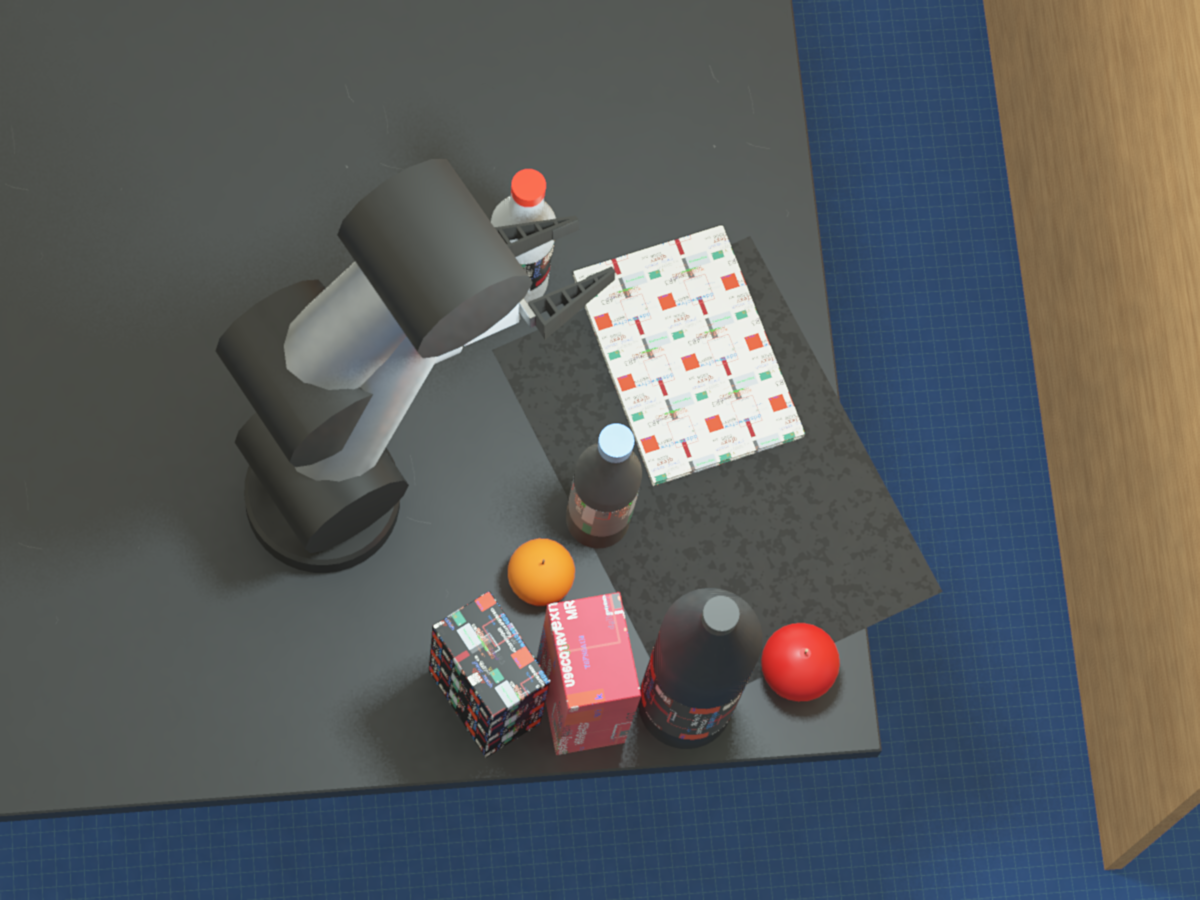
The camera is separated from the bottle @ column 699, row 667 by 274 centimeters.
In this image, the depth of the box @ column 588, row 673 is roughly 280 centimeters.
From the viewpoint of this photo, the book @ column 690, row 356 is 308 centimeters away.
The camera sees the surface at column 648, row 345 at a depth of 308 centimeters.
